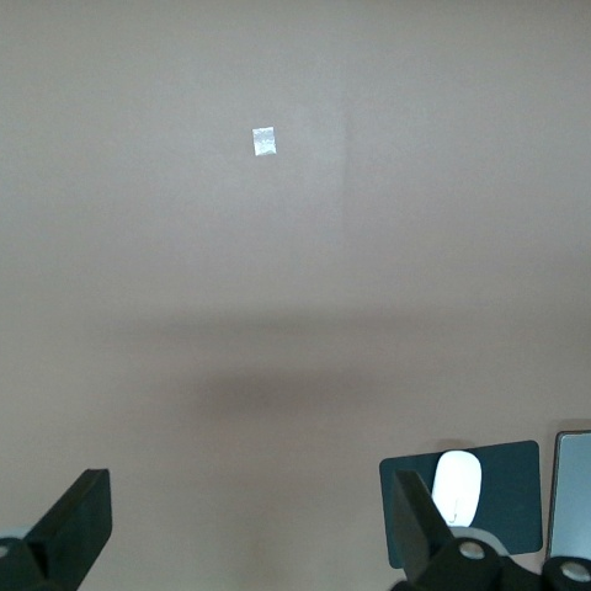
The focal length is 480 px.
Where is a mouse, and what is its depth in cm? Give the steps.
Pixel: (457, 477)
Endpoints: (456, 451), (456, 526)
Apparent span = 526 − 451 = 75 px
True span ≈ 10.0 cm
Distance from the camera = focal length × true span ÷ apparent span = 480 × 10.0 ÷ 75 = 64.0 cm
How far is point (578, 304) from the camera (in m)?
0.58
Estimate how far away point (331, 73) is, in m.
0.53
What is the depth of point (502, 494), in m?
0.62
